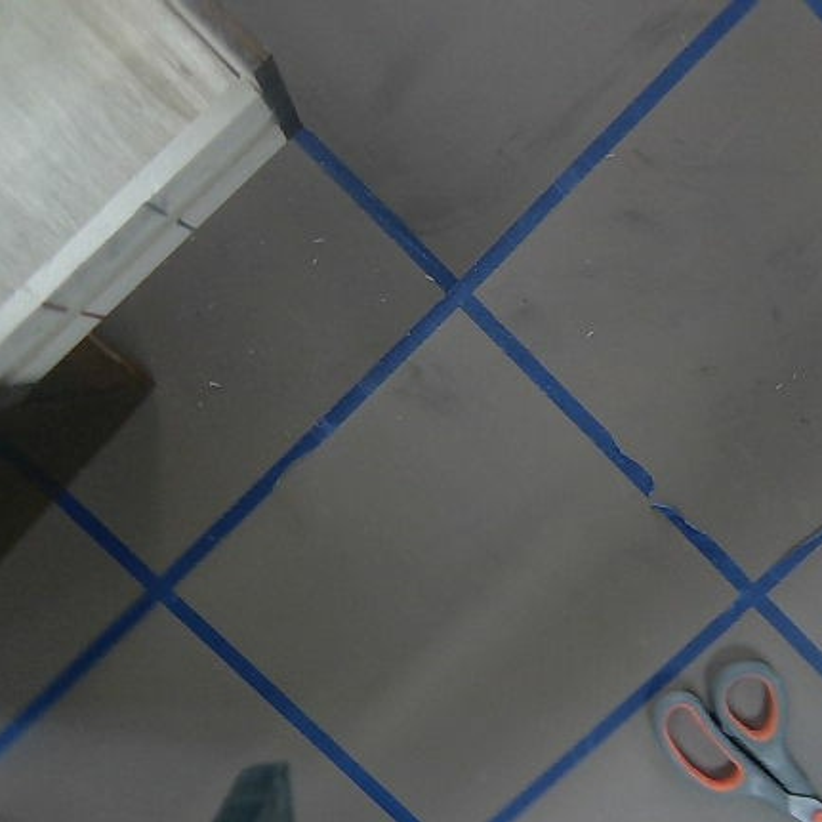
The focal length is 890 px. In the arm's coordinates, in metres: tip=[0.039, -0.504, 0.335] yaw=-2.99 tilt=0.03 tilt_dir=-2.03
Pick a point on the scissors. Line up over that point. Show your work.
Scissors: at (760, 767)
Going straight down, the gripper lands at: (506, 515)
Gap right in the picture ≈ 0.146 m
Gap up in the picture ≈ -0.153 m
Picture right, in the arm's axes = (cos(yaw), sin(yaw)) = (cos(-2.99), sin(-2.99)) = (-0.989, -0.151)
Picture up, in the arm's axes = (-sin(yaw), cos(yaw)) = (0.151, -0.989)
Move = gap right × picture right + gap up × picture up = 0.146 × (-0.989, -0.151) + (-0.153) × (0.151, -0.989) = (-0.167, 0.129) m
Goal = tip + move = (0.039, -0.504) + (-0.167, 0.129) = (-0.128, -0.375) m
Length of the move = √((-0.167)² + 0.129²) = 0.211 m
Lined up before the move (within 0.02 m)? 0.211 ≥ 0.02, so no
